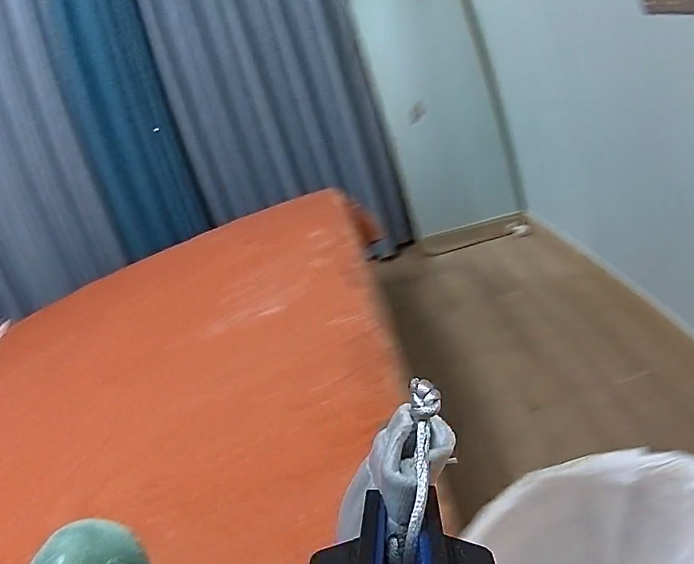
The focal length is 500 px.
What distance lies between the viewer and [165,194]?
2.018 meters

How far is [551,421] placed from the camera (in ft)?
3.508

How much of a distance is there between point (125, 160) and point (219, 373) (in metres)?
1.590

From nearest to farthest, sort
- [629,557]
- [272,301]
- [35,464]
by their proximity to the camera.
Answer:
[629,557] < [35,464] < [272,301]

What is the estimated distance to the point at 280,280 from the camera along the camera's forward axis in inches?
39.57

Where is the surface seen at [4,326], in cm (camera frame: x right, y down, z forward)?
(-139.3, 10.0, 169.4)

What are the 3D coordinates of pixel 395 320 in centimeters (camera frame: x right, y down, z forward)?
(16.6, 13.3, 171.7)

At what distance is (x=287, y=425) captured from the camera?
57.6 cm

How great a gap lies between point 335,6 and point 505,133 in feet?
2.948

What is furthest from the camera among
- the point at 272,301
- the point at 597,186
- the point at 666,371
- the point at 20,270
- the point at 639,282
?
the point at 20,270

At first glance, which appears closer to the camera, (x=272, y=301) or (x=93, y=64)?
(x=272, y=301)

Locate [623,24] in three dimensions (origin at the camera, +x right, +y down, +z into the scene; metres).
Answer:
(0.640, -0.677, 0.989)

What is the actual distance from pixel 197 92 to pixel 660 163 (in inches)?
65.76

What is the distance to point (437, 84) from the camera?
2.005 metres

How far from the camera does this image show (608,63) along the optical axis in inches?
44.14

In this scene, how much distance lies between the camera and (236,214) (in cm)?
210.9

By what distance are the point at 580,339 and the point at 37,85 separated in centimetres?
232.8

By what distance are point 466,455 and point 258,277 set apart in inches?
23.92

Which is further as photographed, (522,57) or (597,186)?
(522,57)

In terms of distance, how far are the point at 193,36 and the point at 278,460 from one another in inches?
73.06

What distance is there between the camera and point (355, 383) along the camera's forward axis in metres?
0.611

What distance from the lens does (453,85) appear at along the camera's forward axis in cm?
200.9

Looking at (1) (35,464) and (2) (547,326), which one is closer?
(1) (35,464)
